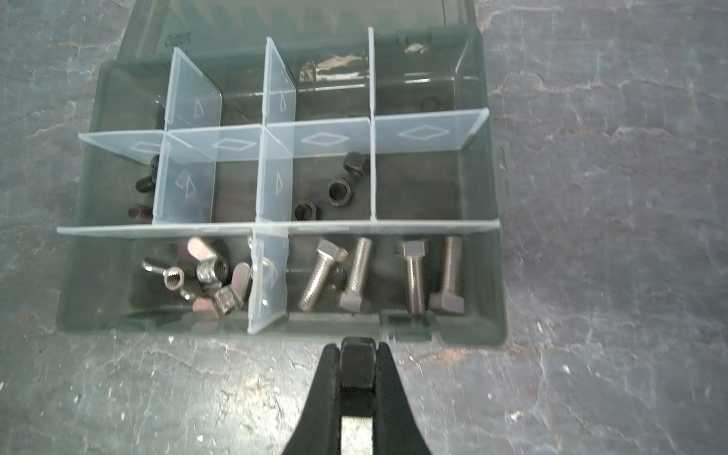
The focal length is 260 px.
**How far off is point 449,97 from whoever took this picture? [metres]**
0.217 m.

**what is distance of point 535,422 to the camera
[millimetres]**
177 mm.

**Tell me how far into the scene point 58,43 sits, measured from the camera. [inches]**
11.2 in.

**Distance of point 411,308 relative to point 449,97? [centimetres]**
16.5 cm.

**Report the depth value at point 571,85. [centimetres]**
21.0 cm.

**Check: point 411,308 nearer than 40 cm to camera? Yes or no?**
Yes.

